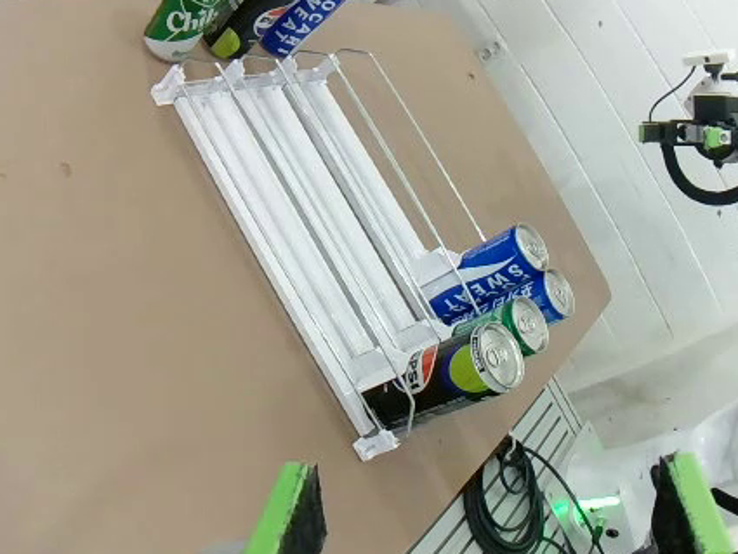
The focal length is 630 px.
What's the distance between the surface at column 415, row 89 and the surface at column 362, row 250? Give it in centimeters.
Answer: approx. 33.8 centimeters
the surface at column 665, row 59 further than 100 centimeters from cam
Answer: yep
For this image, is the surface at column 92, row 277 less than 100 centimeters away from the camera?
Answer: yep
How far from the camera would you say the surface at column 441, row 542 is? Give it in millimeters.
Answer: approx. 738 millimeters
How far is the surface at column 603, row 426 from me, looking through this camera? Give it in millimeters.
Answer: approx. 2155 millimeters
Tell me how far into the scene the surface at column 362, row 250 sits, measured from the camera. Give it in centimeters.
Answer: approx. 62.0 centimeters
